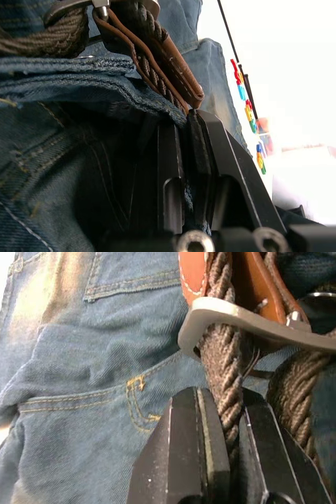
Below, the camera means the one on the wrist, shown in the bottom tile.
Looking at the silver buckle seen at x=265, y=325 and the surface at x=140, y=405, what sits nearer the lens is the silver buckle seen at x=265, y=325.
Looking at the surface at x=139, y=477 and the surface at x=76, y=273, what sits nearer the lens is the surface at x=139, y=477.
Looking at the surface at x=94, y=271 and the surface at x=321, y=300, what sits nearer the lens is the surface at x=321, y=300.
